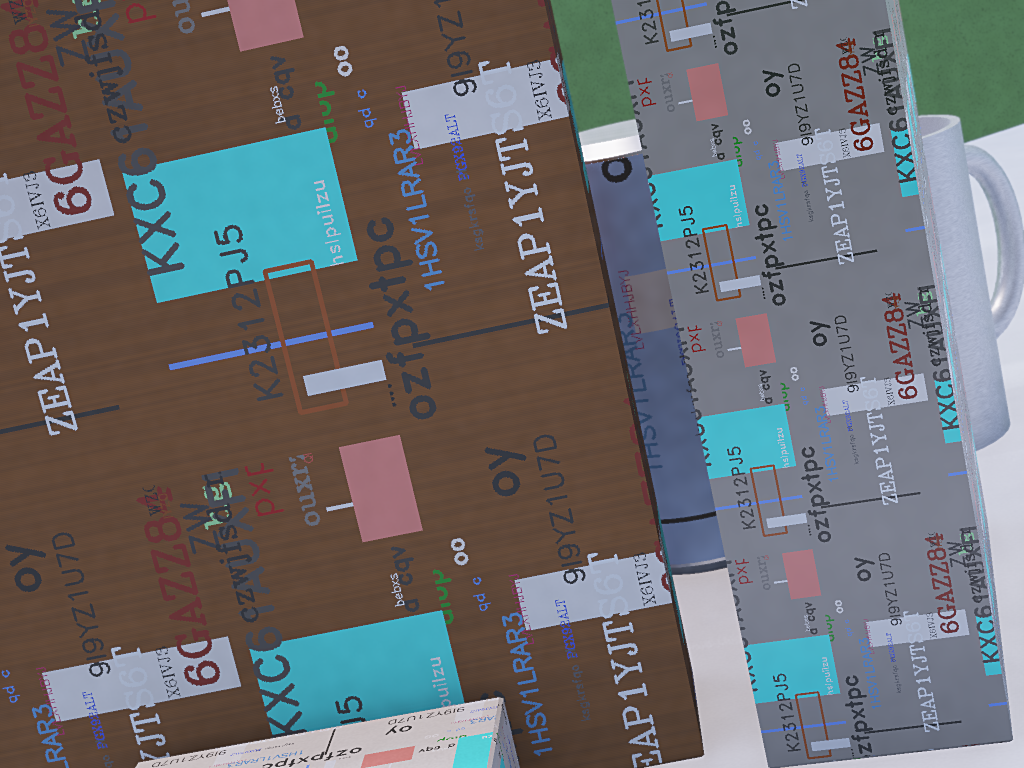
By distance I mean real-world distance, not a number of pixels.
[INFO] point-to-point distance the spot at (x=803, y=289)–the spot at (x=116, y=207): 15 cm.
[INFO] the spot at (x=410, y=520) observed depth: 45 cm.
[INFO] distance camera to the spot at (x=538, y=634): 45 cm.
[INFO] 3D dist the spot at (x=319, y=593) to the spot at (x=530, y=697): 6 cm.
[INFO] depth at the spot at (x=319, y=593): 45 cm.
